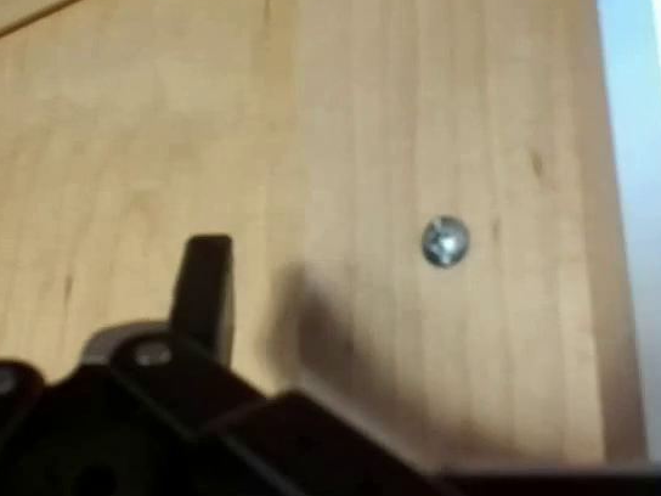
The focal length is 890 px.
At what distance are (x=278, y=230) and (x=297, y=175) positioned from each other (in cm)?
1.1

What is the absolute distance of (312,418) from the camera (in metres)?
0.096

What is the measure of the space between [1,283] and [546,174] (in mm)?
151

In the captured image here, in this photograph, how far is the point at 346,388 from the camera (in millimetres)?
157

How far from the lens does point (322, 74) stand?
17.4 centimetres

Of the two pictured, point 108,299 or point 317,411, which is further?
point 108,299

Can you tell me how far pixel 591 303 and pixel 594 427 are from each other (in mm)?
18

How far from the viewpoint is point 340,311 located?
0.529ft

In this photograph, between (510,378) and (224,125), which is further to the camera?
(224,125)

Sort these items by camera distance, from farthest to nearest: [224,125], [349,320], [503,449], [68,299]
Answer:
[68,299]
[224,125]
[349,320]
[503,449]

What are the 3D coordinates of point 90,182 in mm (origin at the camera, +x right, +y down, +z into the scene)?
(-59, -16, 216)

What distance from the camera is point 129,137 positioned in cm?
21.0

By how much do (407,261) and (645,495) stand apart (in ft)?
0.218

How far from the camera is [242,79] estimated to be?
7.51 inches

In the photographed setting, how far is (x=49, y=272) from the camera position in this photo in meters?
0.219

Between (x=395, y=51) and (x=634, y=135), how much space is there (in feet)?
4.530

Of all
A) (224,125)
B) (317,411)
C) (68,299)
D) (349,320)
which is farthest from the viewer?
(68,299)

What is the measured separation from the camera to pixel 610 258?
0.137 m

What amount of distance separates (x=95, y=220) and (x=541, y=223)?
11.4cm

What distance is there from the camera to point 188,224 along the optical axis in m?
0.191

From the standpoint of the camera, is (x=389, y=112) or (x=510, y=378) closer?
(x=510, y=378)

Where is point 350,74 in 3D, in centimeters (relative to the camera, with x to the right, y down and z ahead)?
(0.4, -3.3, 17.0)

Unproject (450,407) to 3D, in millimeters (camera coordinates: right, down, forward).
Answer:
(19, 25, 144)
